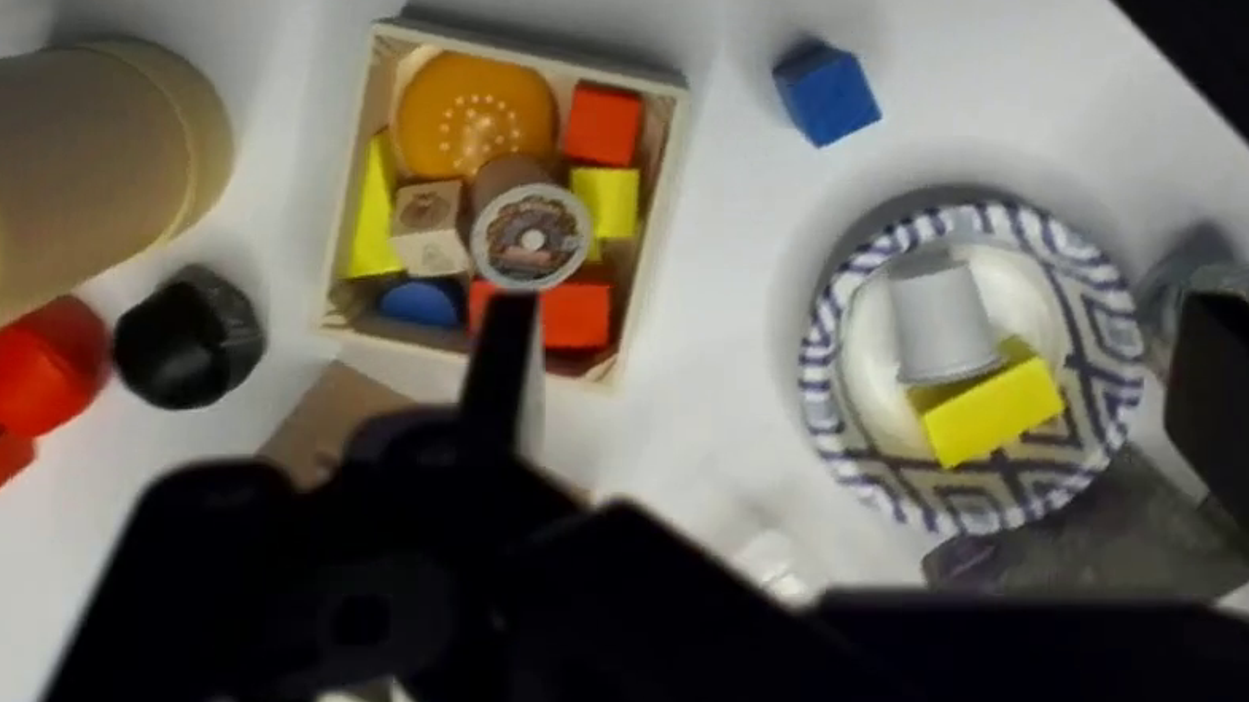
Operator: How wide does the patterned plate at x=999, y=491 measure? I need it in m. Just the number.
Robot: 0.152
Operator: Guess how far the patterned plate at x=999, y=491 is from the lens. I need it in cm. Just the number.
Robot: 52.9
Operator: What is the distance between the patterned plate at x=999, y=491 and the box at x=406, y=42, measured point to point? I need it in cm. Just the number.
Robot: 33.0
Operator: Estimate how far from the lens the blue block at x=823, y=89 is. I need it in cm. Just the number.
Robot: 46.2
